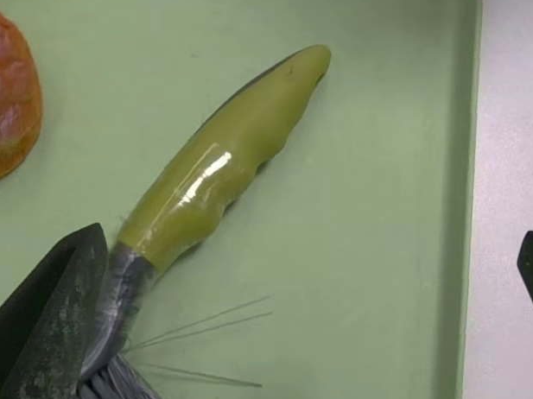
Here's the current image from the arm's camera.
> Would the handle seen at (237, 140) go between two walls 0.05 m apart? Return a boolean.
true
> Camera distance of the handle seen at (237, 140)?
approximately 21 cm
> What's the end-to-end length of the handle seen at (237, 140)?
approximately 11 cm
